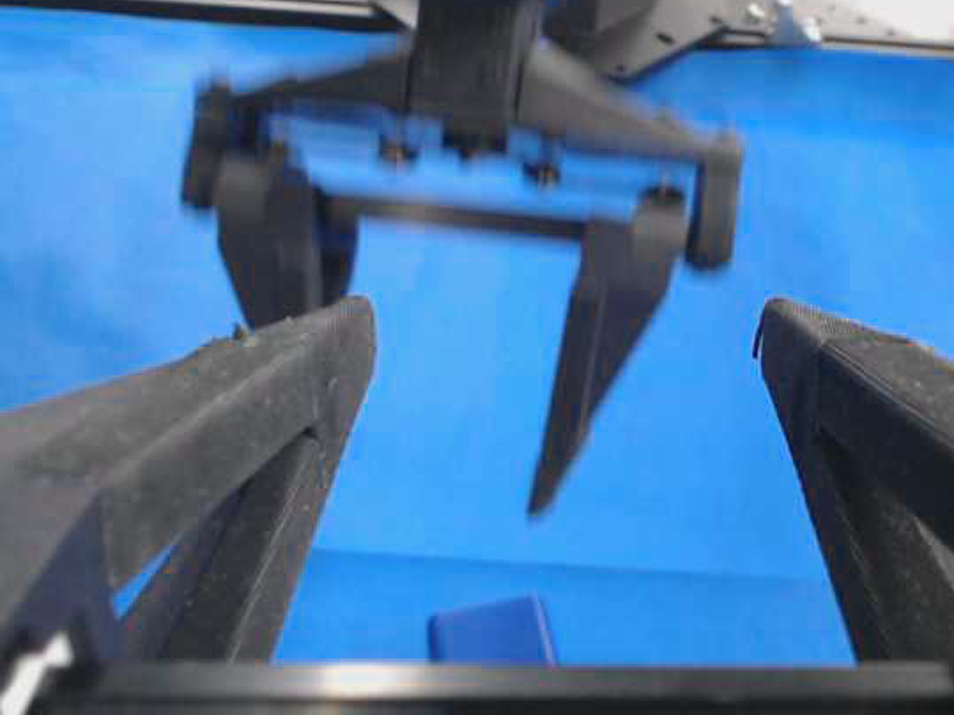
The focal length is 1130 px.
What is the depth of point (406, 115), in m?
0.262
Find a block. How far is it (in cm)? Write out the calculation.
Position in the image: (491, 629)
Edges: (427, 630), (549, 630)
Span in pixels = 549 - 427 = 122 px
Actual span ≈ 4.1 cm
Depth = focal length * actual span / span in pixels = 1130 * 4.1 / 122 = 38.0 cm
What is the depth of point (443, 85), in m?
0.261
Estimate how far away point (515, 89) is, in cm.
26.4
